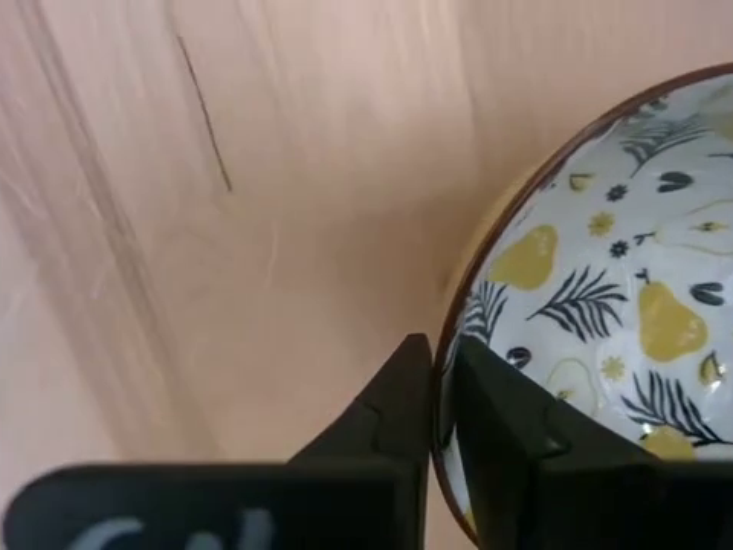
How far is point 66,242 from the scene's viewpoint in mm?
135

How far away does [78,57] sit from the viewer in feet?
0.410

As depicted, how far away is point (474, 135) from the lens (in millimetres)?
139

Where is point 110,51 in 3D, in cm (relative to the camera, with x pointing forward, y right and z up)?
(12.5, -6.2, 5.5)

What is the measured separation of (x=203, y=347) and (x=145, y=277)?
0.082 feet

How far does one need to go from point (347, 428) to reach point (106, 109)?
109mm

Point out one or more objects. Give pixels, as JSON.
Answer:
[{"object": "patterned mini bowl", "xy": [687, 291]}]

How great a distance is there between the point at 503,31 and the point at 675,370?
111 millimetres

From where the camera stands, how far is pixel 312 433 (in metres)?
0.155

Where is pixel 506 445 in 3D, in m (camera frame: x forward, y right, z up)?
(0.065, 0.019, -0.023)

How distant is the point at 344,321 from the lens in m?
0.148

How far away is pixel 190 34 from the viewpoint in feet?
0.414

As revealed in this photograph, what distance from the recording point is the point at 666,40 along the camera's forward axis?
13.7 centimetres

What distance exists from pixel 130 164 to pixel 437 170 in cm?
8.1

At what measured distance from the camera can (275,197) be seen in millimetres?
137
